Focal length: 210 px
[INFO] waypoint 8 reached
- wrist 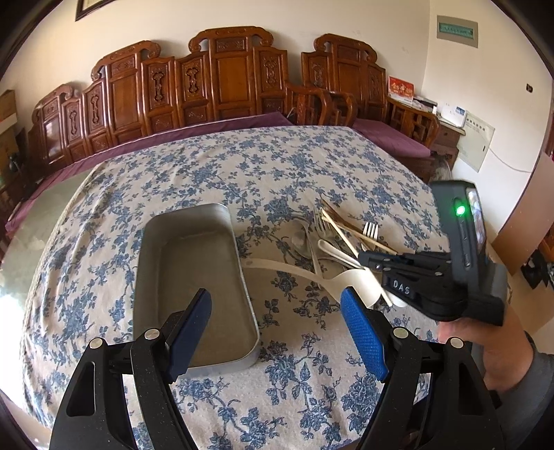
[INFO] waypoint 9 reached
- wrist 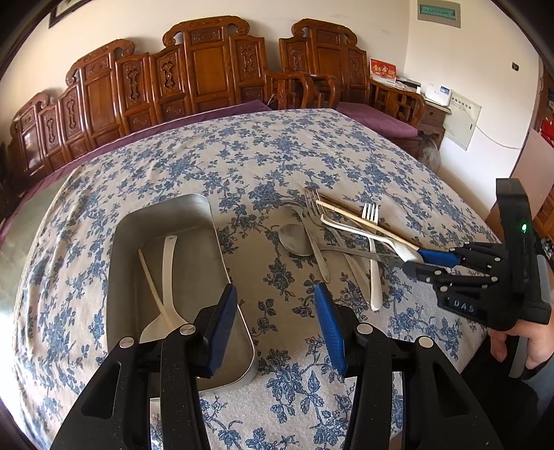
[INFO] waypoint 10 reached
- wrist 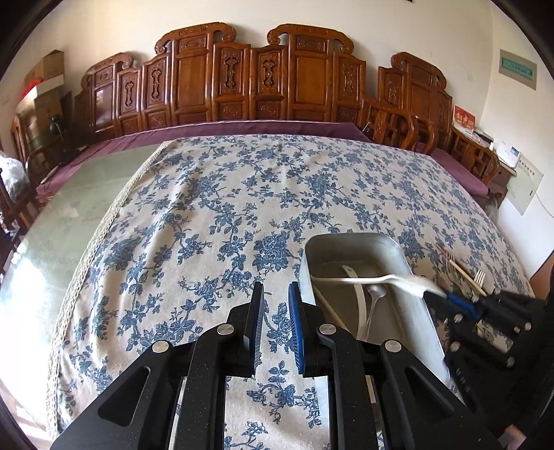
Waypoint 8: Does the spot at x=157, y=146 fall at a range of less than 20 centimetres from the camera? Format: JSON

{"value": false}

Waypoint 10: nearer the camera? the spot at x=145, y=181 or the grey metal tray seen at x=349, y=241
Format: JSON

{"value": "grey metal tray seen at x=349, y=241"}

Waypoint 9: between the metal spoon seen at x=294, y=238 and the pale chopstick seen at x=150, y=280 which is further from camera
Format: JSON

{"value": "metal spoon"}

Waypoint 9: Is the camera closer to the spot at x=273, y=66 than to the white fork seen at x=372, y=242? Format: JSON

{"value": false}

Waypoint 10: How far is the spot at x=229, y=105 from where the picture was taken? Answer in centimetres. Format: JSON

{"value_cm": 105.5}

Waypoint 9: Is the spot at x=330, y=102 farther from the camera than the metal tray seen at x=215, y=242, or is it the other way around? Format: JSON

{"value": "spot at x=330, y=102"}

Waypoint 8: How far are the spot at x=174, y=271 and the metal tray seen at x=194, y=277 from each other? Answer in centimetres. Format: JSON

{"value_cm": 3.3}

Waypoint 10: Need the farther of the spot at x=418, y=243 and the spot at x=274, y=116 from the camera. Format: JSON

{"value": "spot at x=274, y=116"}

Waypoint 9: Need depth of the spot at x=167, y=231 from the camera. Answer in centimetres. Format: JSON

{"value_cm": 25.7}

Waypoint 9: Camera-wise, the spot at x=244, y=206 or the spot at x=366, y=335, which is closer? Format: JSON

{"value": "spot at x=366, y=335"}

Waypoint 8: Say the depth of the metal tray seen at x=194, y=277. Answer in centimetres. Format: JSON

{"value_cm": 26.2}

